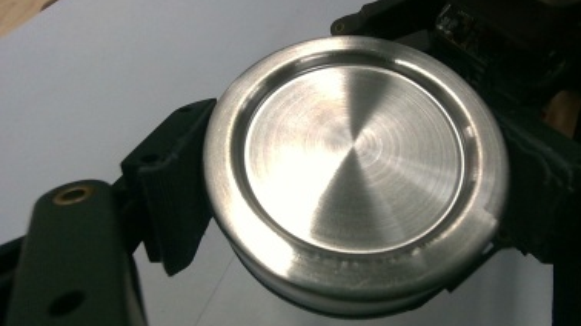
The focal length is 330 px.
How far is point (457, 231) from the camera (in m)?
0.071
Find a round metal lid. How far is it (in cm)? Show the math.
Pixel: (355, 162)
Endpoints: (205, 169), (506, 169)
Span in pixels = 506 - 205 = 301 px
Physical span ~ 7.0 cm
Depth = focal length * physical span / span in pixels = 330 * 7.0 / 301 = 7.7 cm
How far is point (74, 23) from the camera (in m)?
0.321
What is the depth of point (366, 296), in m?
0.064
